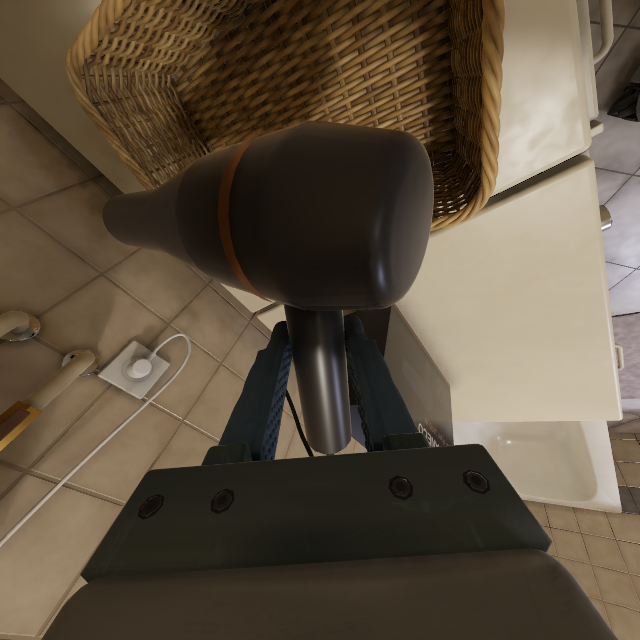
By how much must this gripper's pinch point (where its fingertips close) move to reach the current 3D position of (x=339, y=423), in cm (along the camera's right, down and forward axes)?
(1.4, 5.9, -1.2)

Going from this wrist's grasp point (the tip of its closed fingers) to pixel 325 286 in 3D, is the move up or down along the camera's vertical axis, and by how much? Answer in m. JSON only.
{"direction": "up", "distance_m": 0.018}

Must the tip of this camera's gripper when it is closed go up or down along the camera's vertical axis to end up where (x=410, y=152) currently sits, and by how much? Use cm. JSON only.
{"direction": "up", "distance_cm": 5.8}

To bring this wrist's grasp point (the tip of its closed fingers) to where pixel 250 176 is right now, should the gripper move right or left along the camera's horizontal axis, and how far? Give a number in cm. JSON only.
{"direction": "left", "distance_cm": 2.3}

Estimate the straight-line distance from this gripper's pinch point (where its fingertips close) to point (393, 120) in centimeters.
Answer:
27.5

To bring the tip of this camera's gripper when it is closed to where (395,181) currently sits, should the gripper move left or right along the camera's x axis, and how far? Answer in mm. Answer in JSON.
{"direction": "right", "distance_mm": 24}

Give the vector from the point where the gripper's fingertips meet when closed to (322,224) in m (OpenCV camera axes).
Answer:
(0.002, -0.036, -0.091)

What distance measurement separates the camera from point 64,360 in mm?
412

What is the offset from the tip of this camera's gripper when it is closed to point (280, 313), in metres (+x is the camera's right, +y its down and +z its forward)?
(-0.094, -0.022, 0.429)

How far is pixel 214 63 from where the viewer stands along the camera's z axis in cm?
29.2

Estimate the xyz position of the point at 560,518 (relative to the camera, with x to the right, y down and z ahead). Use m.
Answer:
(1.629, 1.344, 1.670)

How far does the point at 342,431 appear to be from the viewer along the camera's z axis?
0.523 ft

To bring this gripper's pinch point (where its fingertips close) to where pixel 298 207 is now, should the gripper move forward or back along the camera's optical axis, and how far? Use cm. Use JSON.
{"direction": "back", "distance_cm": 9.0}

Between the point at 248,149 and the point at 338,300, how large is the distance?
0.068m

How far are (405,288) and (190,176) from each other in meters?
0.111

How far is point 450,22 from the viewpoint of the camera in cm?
21.7

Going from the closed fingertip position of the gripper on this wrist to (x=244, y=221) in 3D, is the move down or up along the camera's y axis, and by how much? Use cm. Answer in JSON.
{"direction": "up", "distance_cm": 4.2}

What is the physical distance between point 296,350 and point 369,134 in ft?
0.331

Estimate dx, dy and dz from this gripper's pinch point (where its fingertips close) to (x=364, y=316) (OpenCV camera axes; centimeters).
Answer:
(8.9, -1.3, 31.8)

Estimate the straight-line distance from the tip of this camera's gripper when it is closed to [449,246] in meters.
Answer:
0.303
